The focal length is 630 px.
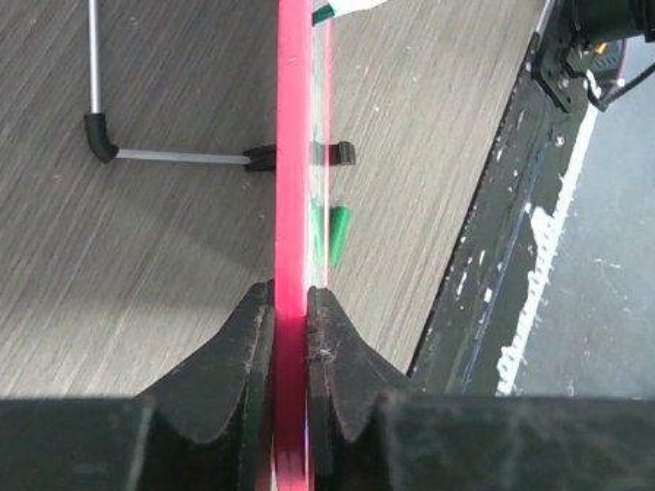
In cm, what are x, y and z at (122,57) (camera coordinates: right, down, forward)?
(-11.1, -10.1, 33.2)

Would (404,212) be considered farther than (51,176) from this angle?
Yes

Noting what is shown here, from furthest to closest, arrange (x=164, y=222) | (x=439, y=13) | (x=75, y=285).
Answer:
(x=439, y=13)
(x=164, y=222)
(x=75, y=285)

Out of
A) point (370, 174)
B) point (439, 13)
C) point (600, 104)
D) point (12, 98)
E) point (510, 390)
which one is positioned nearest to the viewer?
point (12, 98)

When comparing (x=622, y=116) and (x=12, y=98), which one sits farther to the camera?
(x=622, y=116)

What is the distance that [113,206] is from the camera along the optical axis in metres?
0.33

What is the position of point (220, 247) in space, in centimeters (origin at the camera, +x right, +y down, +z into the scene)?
(-6.5, 0.1, 37.6)

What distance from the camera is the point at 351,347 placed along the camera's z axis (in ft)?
0.34

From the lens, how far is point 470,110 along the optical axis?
1.742 feet

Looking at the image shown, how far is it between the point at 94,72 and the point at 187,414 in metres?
0.29

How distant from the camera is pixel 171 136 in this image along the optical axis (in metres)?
0.35

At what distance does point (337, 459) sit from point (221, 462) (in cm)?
1.2

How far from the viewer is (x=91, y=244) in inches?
12.76

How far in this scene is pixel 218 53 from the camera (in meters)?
0.37

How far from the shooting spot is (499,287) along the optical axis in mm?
558

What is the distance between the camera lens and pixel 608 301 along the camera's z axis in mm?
688

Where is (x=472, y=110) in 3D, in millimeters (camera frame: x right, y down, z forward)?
(121, -114, 533)

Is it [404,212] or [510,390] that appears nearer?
[404,212]

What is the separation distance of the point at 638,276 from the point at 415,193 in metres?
0.39

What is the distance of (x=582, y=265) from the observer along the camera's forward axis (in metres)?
0.65

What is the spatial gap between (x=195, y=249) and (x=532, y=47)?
1.294ft

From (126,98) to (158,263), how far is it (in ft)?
0.30

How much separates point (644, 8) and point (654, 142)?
23.5cm
